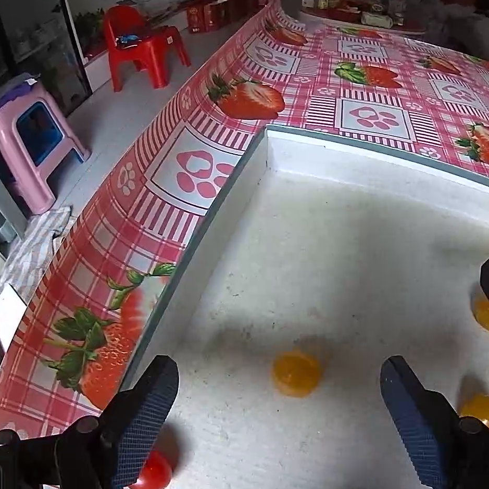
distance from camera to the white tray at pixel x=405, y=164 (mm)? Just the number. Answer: 192
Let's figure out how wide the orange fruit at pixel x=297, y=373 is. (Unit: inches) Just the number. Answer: 0.9
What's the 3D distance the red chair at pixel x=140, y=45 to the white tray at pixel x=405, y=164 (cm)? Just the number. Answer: 182.3
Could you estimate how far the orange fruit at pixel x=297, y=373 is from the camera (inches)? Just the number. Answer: 5.1
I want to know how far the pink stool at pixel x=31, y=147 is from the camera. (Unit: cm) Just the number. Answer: 89.6
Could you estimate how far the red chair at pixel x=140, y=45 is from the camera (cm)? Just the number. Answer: 130.4
